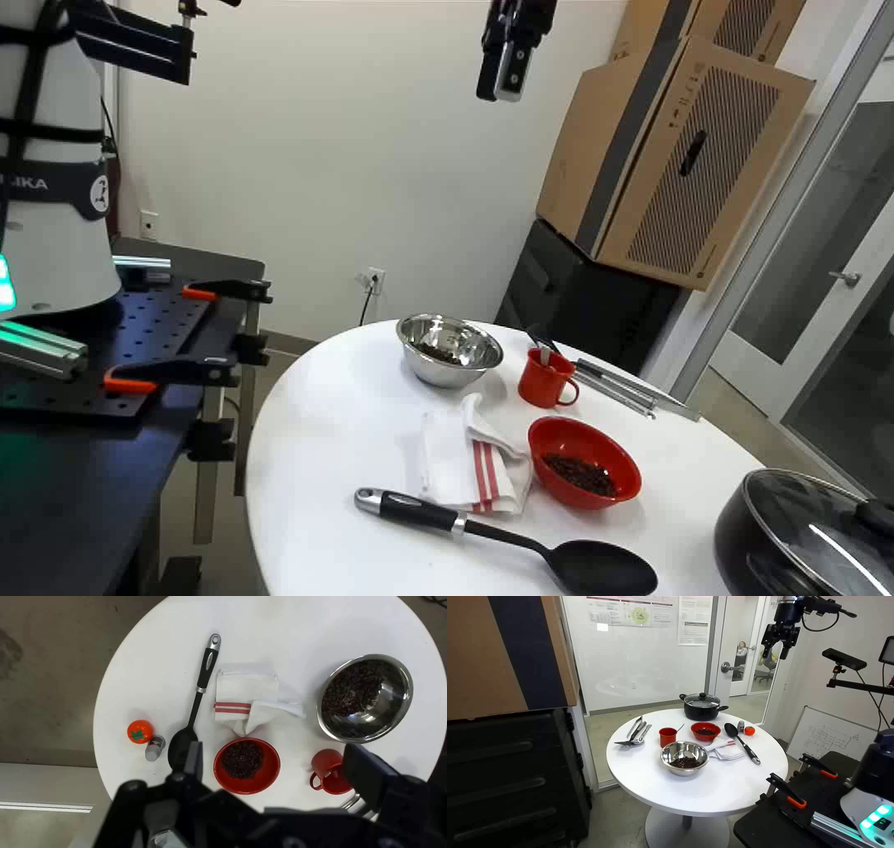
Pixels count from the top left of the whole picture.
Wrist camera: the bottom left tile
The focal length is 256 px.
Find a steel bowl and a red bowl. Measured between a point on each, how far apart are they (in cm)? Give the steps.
Steel bowl: at (367, 700), depth ≈ 56.6 cm
Red bowl: at (269, 774), depth ≈ 60.4 cm
Difference across the image ≈ 27.2 cm
Depth difference = 60.4 - 56.6 = 3.8 cm
Straight-line distance = √(difference across the image² + depth difference²) = √(27.2² + 3.8²) = 27.5 cm
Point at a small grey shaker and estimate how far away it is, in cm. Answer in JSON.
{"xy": [154, 749], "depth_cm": 59.6}
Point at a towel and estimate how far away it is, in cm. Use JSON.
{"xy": [246, 687], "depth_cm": 55.0}
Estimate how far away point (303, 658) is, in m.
0.551
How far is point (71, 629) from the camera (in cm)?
130.5
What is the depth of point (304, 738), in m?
0.617
